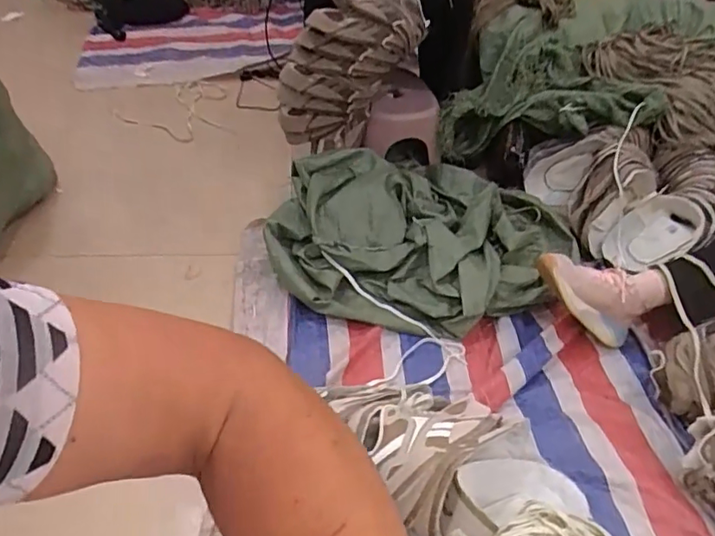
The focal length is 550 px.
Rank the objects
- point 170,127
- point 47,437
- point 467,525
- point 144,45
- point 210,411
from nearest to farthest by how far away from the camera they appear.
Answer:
point 47,437, point 210,411, point 467,525, point 170,127, point 144,45

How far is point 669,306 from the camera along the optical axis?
1040 mm

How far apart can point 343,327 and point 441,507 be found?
0.420 meters

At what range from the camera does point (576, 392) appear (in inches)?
39.28

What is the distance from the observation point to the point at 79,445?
0.733ft

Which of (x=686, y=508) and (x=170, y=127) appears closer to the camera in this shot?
(x=686, y=508)

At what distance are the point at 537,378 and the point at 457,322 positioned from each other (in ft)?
0.583

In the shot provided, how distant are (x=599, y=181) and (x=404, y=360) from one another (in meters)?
0.633

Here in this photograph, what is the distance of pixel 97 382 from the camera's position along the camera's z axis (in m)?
0.227

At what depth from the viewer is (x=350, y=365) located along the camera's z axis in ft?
3.366

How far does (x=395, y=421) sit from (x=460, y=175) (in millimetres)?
790

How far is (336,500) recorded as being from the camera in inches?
8.96

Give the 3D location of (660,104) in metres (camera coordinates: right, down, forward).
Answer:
(0.758, -0.411, 1.373)

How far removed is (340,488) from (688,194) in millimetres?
1288

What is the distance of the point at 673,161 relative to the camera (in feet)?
4.496

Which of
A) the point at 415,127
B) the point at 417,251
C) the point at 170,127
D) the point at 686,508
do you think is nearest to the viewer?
the point at 686,508

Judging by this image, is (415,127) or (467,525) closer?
(467,525)

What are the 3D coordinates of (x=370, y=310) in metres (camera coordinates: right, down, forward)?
(0.027, 0.085, 1.092)

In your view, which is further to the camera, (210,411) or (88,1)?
(88,1)

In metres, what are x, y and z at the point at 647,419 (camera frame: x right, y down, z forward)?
(0.512, 0.268, 0.967)

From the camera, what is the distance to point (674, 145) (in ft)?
4.487

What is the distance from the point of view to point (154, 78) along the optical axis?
1.711m

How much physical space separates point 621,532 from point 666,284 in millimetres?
465
